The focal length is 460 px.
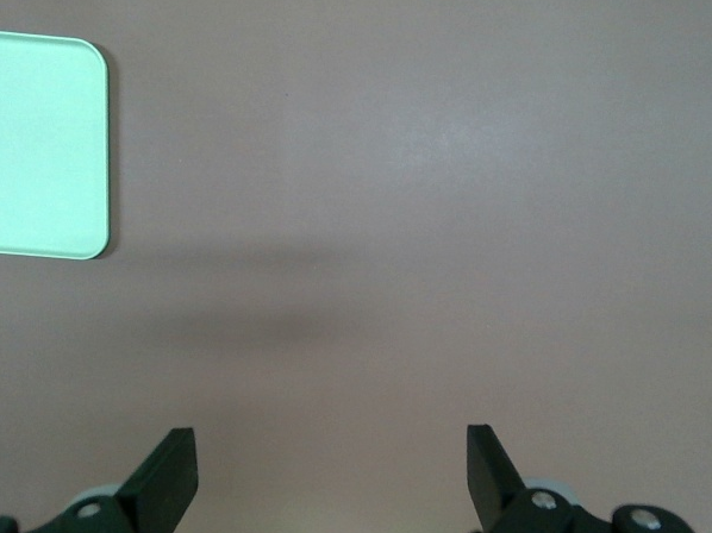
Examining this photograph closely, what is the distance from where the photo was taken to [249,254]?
0.59m

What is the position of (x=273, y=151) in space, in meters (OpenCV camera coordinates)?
(-0.102, -0.142, 0.572)

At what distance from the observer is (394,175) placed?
57.3 cm

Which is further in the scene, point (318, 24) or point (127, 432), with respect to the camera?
point (127, 432)

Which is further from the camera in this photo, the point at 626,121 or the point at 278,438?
the point at 278,438

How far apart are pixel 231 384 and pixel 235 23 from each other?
45.8cm

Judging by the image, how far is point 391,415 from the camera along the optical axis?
626 millimetres

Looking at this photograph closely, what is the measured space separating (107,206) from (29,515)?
465 mm

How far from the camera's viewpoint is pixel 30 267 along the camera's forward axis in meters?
0.60

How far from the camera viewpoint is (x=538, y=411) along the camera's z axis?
24.44 inches

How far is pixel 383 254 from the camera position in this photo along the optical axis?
590mm

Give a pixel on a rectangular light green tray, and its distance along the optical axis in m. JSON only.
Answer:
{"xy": [38, 144], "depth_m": 0.571}

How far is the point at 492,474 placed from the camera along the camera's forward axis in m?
0.12

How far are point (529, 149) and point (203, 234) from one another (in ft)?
1.39

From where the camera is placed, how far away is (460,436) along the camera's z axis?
629 mm

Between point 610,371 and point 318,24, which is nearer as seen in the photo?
point 318,24

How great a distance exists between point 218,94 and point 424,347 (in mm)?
413

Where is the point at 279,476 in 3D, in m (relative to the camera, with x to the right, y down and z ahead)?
(-0.107, 0.294, 0.643)
